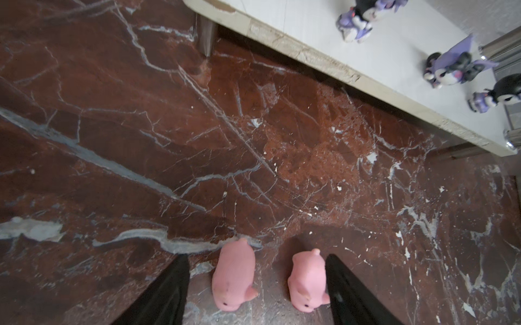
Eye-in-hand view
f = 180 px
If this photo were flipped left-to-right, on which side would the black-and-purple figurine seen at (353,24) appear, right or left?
left
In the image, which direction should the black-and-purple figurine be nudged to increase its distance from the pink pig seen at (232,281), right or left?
right
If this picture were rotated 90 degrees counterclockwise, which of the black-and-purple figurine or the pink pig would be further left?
the black-and-purple figurine
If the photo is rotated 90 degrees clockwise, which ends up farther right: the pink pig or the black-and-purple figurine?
the black-and-purple figurine
